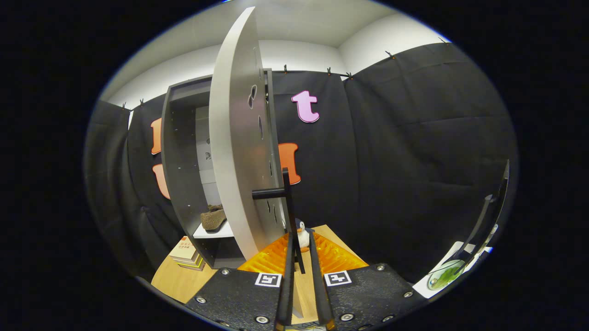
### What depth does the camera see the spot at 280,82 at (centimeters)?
50.6

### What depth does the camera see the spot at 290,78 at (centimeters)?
51.4

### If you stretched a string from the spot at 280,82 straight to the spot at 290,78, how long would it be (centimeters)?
4.9

